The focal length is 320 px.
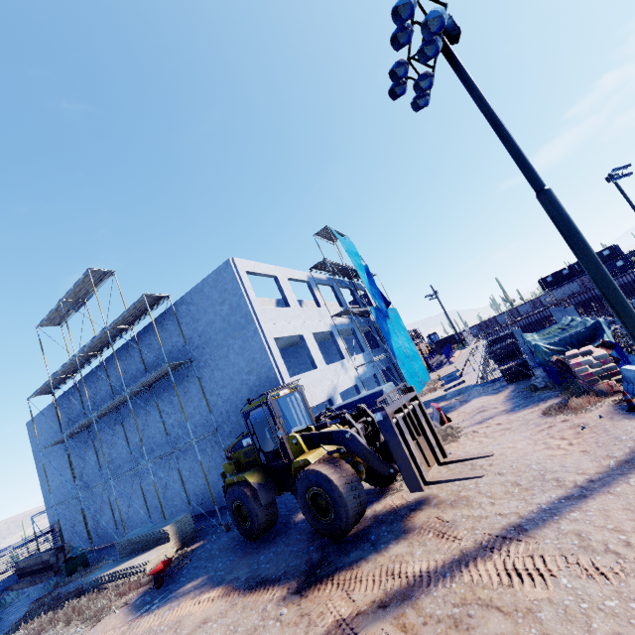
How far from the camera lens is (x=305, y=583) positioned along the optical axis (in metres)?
7.10

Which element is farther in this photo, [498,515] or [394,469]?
[394,469]

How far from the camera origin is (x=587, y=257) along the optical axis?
7.14 m

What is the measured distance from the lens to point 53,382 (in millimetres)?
23000

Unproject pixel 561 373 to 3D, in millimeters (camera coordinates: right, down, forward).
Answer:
(10573, 2433, 13781)

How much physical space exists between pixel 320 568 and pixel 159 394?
51.6ft

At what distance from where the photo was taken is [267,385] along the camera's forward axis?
1566 centimetres

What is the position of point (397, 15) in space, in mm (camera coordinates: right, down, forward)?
(1983, -7501, 7883)

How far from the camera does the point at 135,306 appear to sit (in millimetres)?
17656

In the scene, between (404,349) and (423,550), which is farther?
(404,349)

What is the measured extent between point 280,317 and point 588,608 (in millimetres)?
15280

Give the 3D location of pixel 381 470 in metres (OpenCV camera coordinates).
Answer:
(1.65, 3.95, 8.18)

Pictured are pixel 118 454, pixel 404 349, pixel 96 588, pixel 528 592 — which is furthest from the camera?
pixel 404 349

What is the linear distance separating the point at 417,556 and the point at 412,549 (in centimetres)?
32

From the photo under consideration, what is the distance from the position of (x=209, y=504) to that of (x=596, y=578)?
1804 centimetres

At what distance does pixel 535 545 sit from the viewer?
207 inches

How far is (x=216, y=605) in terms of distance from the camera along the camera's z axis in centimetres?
788

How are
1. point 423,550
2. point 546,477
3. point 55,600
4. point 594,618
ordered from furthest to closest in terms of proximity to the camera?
point 55,600
point 546,477
point 423,550
point 594,618

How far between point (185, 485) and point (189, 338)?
8691mm

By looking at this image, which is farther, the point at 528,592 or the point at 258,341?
the point at 258,341

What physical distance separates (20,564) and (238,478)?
23.7 meters

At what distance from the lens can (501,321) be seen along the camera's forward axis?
2454 inches

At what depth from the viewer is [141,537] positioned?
14266 millimetres
